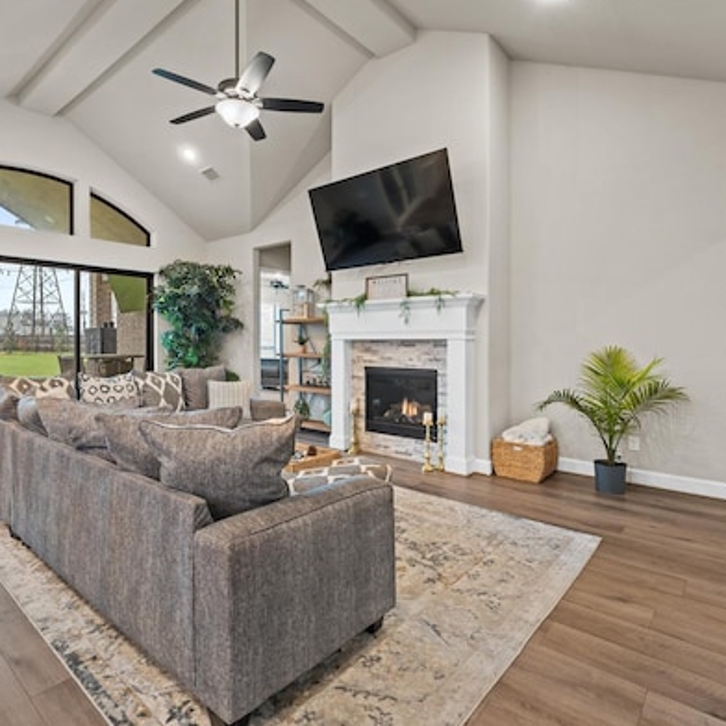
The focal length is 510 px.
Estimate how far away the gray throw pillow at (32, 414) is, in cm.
294.8
